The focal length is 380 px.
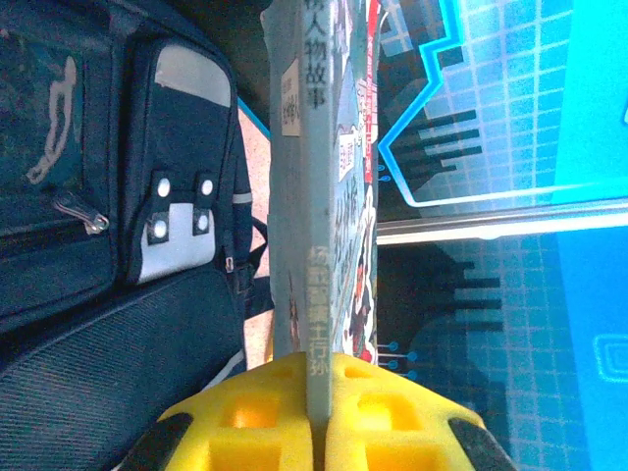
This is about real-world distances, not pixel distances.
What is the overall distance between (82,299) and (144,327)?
0.05 metres

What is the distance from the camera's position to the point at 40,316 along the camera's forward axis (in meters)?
0.21

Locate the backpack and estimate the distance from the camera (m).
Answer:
[98,245], 0.245 m

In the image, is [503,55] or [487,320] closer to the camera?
[503,55]

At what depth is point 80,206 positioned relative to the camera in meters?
0.23

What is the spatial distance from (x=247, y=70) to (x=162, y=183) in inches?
10.99

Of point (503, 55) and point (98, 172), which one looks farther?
point (503, 55)

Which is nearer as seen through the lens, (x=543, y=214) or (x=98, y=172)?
(x=98, y=172)

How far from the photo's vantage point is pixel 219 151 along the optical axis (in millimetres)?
371

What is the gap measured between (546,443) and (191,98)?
28.54 inches

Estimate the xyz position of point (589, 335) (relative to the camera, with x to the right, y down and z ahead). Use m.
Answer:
(0.473, 0.172, 0.649)

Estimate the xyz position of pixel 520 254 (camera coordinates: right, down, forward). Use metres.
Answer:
(0.410, 0.039, 0.754)

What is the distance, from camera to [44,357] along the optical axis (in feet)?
0.67

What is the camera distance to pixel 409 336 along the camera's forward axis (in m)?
0.79

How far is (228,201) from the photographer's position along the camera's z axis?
40.8cm

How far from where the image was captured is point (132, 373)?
0.854ft

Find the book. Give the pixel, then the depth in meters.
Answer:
[318, 196], 0.060 meters

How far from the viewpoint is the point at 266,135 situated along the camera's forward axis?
1.961ft

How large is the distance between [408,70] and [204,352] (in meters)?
0.41
